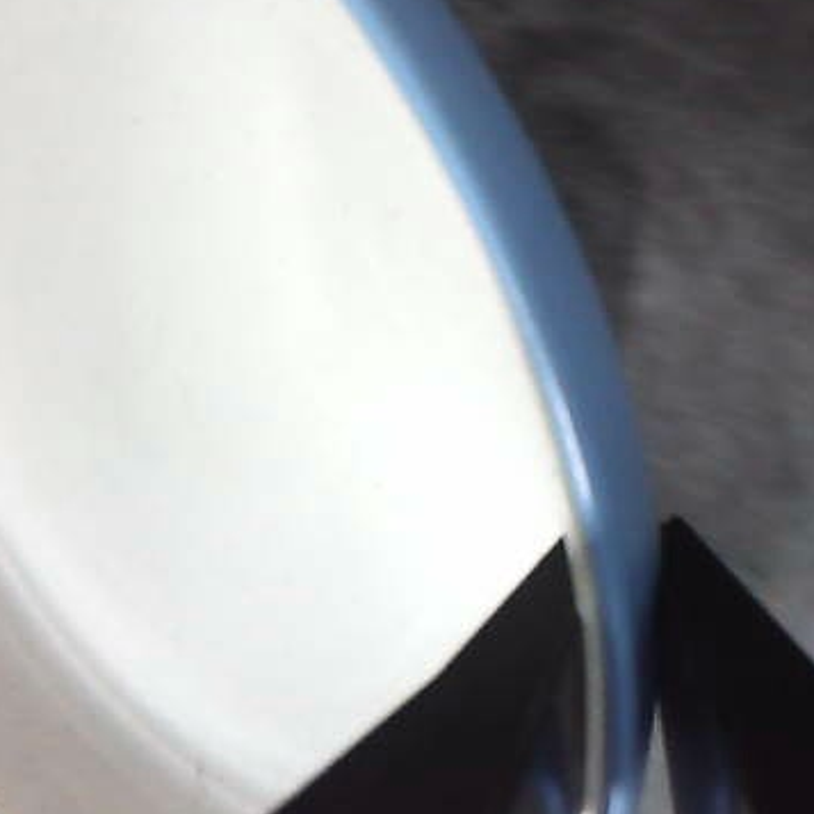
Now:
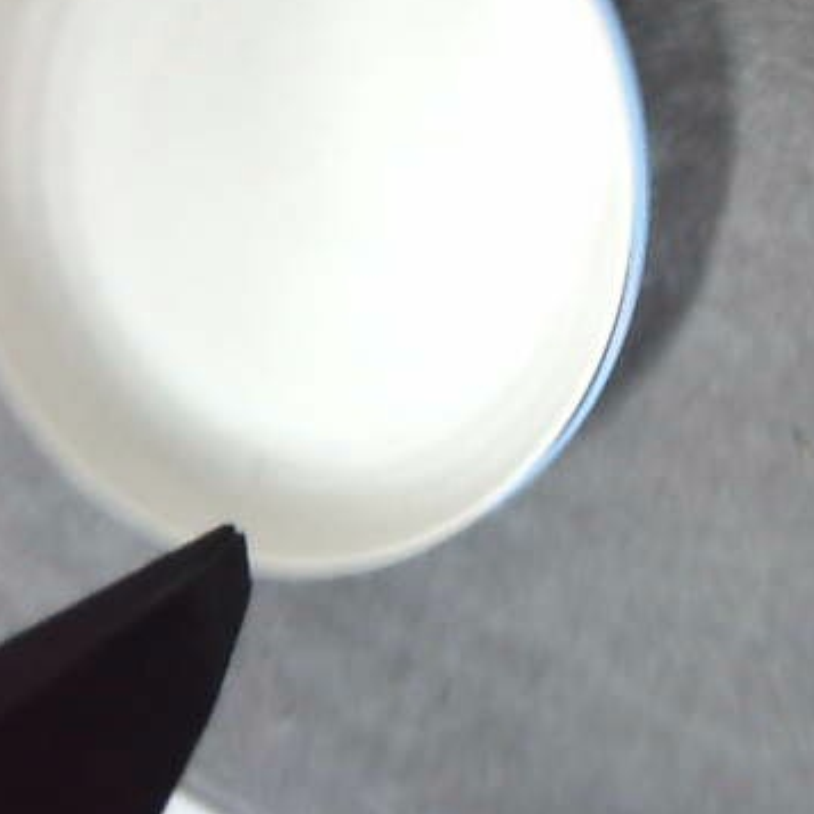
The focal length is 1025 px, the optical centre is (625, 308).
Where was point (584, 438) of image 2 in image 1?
hidden
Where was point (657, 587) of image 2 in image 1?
hidden
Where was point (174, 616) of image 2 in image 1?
on the gripper
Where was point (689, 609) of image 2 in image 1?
hidden
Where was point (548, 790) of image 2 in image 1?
out of view
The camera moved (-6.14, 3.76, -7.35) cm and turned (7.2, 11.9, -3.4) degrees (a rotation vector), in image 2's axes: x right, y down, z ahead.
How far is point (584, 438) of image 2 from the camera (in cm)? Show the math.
Match in image 1: hidden, so can't triangulate
Depth ≈ 27.5 cm
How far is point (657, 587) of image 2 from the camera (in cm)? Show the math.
Match in image 1: hidden, so can't triangulate
Depth ≈ 27.5 cm
